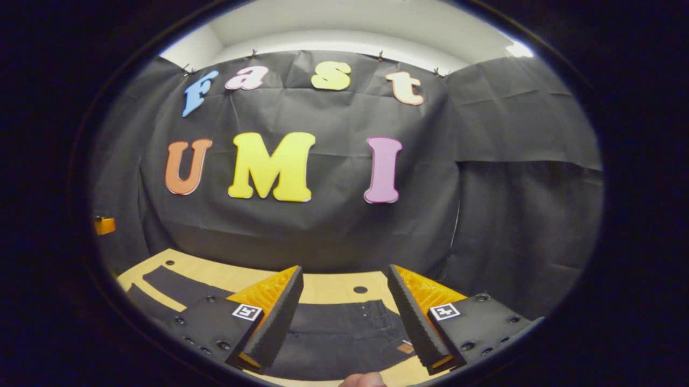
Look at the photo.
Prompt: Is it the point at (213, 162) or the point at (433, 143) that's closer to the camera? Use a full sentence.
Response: Between the point at (213, 162) and the point at (433, 143), the one that comes first in depth is the point at (213, 162).

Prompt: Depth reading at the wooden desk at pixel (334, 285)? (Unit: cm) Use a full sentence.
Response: The wooden desk at pixel (334, 285) appears at a camera distance of 60.0 centimetres.

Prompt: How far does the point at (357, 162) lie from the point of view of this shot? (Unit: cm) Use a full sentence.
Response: The point at (357, 162) sits 68.8 centimetres from the camera.

